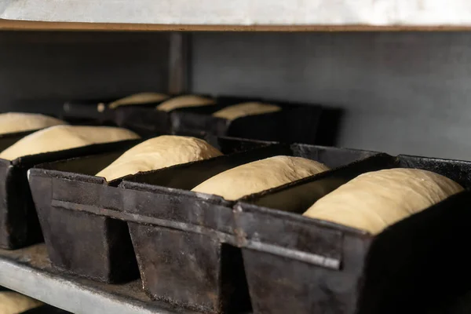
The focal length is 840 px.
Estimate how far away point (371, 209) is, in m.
0.704
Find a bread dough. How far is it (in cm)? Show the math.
Pixel: (382, 198)
Endpoints: (304, 213), (458, 184)
Apparent size = √((458 − 304)² + (213 − 184)²) = 157 px
Actual size ≈ 13.6 cm
Distance = focal length × actual size ÷ apparent size = 840 × 13.6 ÷ 157 = 72.8 cm
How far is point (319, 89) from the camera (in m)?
1.354
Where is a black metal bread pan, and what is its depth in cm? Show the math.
Pixel: (198, 229)
Endpoints: (141, 276), (306, 144)
Apparent size = √((306 − 141)² + (276 − 144)²) = 211 px
Actual size ≈ 18.9 cm
Distance = focal length × actual size ÷ apparent size = 840 × 18.9 ÷ 211 = 75.2 cm
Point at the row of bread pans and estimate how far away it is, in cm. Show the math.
Pixel: (204, 121)
Endpoints: (63, 111), (336, 123)
Apparent size = √((336 − 63)² + (123 − 111)²) = 273 px
Actual size ≈ 40.6 cm
Distance = focal length × actual size ÷ apparent size = 840 × 40.6 ÷ 273 = 124.9 cm
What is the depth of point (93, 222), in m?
0.812
